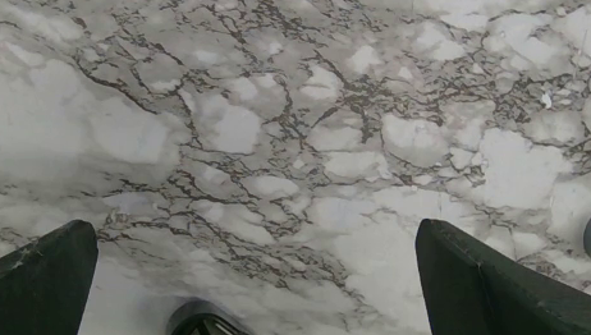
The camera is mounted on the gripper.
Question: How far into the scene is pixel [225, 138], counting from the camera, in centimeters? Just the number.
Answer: 24.2

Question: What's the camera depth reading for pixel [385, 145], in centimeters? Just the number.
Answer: 26.9

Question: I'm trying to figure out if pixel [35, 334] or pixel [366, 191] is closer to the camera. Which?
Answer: pixel [35, 334]

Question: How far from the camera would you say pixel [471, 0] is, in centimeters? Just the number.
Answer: 27.4

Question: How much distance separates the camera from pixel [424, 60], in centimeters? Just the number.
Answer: 27.0

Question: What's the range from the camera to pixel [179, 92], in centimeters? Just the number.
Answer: 23.2

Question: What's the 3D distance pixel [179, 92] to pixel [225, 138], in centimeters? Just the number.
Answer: 2.8

